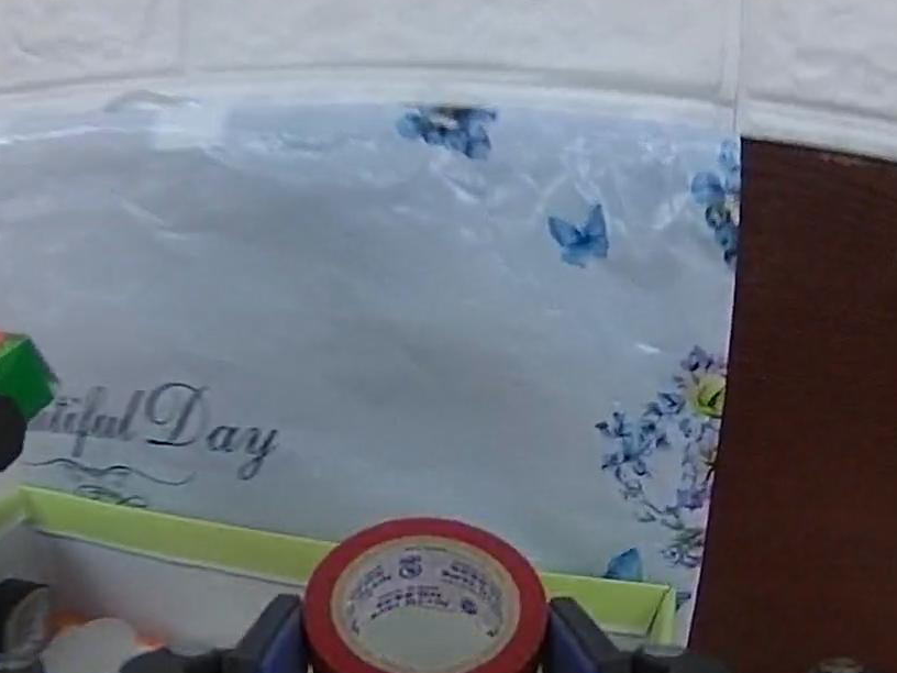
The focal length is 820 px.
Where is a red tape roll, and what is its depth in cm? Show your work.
Location: (421, 615)
Endpoints: (306, 635), (543, 635)
Span in pixels = 543 - 306 = 237 px
Real span: about 3.7 cm
Depth = focal length * real span / span in pixels = 820 * 3.7 / 237 = 12.8 cm
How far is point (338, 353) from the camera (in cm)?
27.8
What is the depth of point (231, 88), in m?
0.28
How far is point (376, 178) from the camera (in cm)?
25.6
